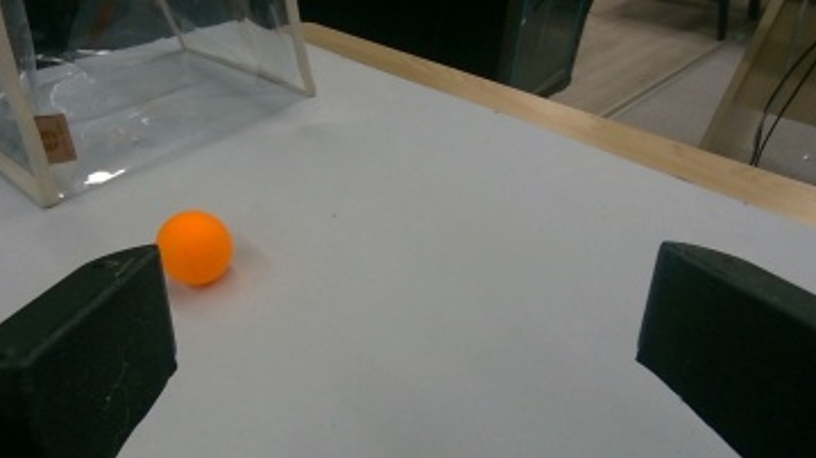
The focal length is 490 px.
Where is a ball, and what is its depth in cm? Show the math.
Position in the image: (196, 246)
Endpoints: (194, 209), (194, 286)
Apparent size = 286 - 209 = 77 px
Actual size: about 4.1 cm
Depth = focal length * actual size / apparent size = 490 * 4.1 / 77 = 26.1 cm
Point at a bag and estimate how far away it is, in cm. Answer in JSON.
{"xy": [105, 91], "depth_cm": 47.4}
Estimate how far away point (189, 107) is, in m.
0.448
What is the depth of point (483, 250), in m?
0.298
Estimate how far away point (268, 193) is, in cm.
34.5
